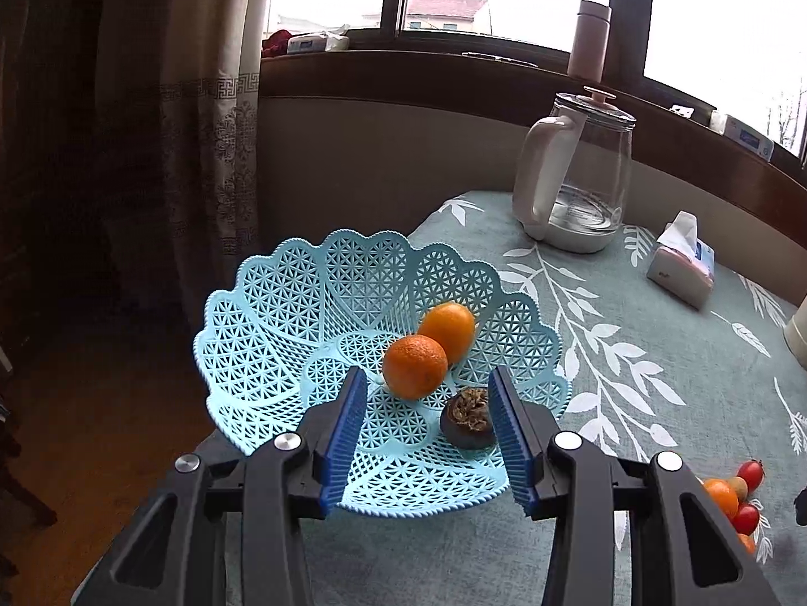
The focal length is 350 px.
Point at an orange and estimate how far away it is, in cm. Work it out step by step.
Pixel: (414, 366)
Edge pixels: (385, 381), (444, 351)
Span in pixels = √((444 - 385)² + (381 - 351)²) = 66 px
Actual span ≈ 4.0 cm
Depth = focal length × actual span / span in pixels = 350 × 4.0 / 66 = 21.2 cm
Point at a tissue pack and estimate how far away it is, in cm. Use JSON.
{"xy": [681, 266], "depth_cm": 35.3}
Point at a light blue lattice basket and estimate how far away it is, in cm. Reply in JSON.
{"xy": [307, 312], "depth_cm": 25.0}
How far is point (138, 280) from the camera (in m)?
1.098
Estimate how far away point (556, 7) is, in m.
0.543
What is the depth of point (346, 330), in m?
0.264
